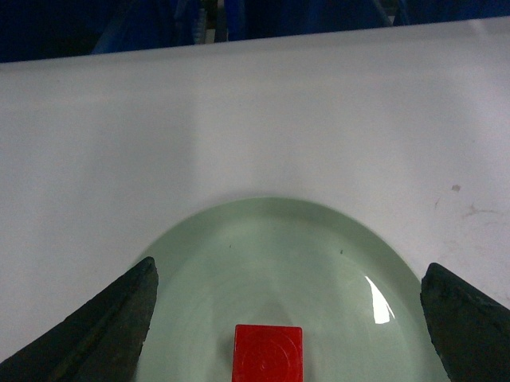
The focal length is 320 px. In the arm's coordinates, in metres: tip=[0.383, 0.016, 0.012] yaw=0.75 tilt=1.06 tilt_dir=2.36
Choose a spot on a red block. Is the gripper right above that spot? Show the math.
Red block: at (268, 352)
Where the gripper would land: (286, 320)
Error right in the picture ≈ -0.009 m
Error up in the picture ≈ -0.019 m
Picture right, in the arm's axes = (cos(yaw), sin(yaw)) = (cos(0.75), sin(0.75)) = (0.732, 0.682)
Picture up, in the arm's axes = (-sin(yaw), cos(yaw)) = (-0.682, 0.732)
Move = error right * picture right + error up * picture up = -0.009 * (0.732, 0.682) + (-0.019) * (-0.682, 0.732) = (0.006, -0.020) m
Goal = tip + move = (0.383, 0.016) + (0.006, -0.020) = (0.389, -0.004) m
Distance to move = sqrt(0.006^2 + (-0.020)^2) = 0.021 m
Lined up (within 0.02 m)? 0.021 >= 0.02, so no
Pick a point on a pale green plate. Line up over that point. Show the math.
Pale green plate: at (263, 231)
Where the gripper would land: (286, 320)
Error right in the picture ≈ -0.013 m
Error up in the picture ≈ 0.053 m
Picture right, in the arm's axes = (cos(yaw), sin(yaw)) = (cos(0.75), sin(0.75)) = (0.732, 0.682)
Picture up, in the arm's axes = (-sin(yaw), cos(yaw)) = (-0.682, 0.732)
Move = error right * picture right + error up * picture up = -0.013 * (0.732, 0.682) + 0.053 * (-0.682, 0.732) = (-0.046, 0.030) m
Goal = tip + move = (0.383, 0.016) + (-0.046, 0.030) = (0.337, 0.046) m
Distance to move = sqrt((-0.046)^2 + 0.030^2) = 0.055 m
Already lined up (within 0.02 m)? 0.055 >= 0.02, so no
